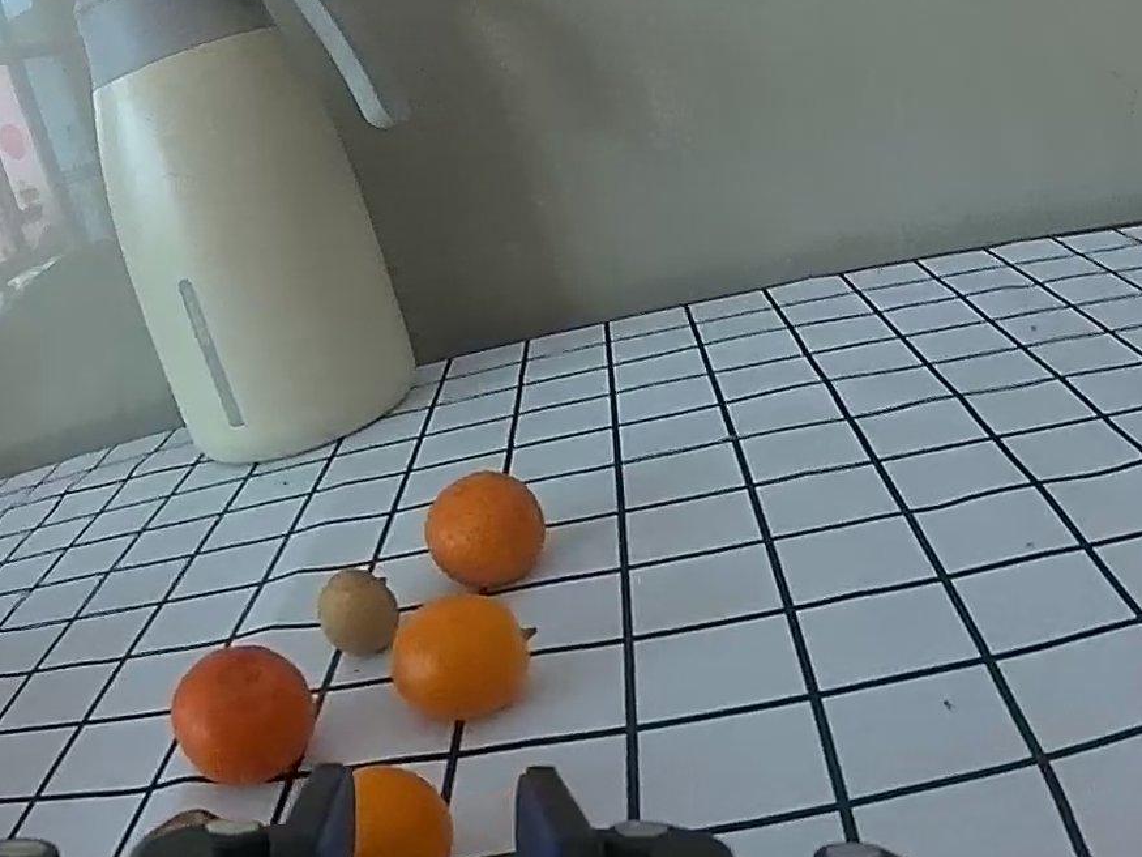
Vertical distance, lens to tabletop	16 cm
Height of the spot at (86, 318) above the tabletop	9 cm
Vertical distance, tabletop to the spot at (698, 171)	7 cm
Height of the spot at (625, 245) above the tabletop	4 cm
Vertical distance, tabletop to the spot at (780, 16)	15 cm
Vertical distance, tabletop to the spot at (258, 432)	2 cm
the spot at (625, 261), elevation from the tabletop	3 cm
